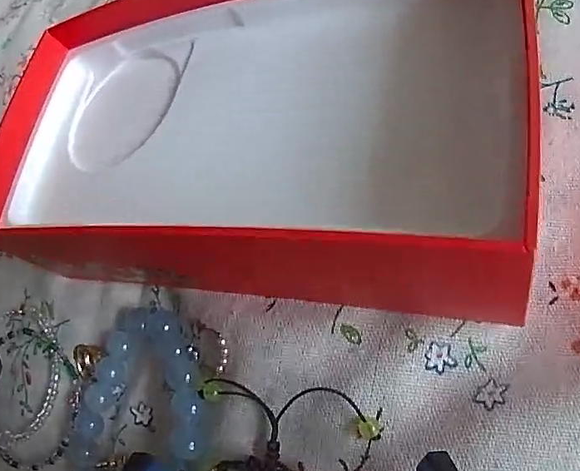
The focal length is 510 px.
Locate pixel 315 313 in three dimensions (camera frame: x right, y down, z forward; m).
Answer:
(0.008, 0.023, 0.153)

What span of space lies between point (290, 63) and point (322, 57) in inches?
0.40

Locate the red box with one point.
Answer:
(268, 262)

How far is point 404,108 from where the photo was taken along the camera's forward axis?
0.407 feet

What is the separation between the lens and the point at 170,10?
0.559ft

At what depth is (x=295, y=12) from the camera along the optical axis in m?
0.150

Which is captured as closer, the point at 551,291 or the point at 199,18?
the point at 551,291

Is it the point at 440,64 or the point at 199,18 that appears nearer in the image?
the point at 440,64

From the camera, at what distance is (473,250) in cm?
8.5

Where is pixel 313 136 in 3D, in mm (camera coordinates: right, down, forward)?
(6, -26, 133)

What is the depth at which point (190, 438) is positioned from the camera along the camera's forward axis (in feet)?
0.496

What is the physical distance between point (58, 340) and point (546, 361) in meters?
0.183

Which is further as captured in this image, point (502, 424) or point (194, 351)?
point (194, 351)

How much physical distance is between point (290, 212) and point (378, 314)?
0.042 meters

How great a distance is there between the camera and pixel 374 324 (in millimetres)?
145

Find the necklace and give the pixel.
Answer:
[33, 427]

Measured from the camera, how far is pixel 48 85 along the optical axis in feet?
0.618

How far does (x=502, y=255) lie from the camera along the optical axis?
8.4 centimetres

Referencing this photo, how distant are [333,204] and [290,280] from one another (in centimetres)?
2.4
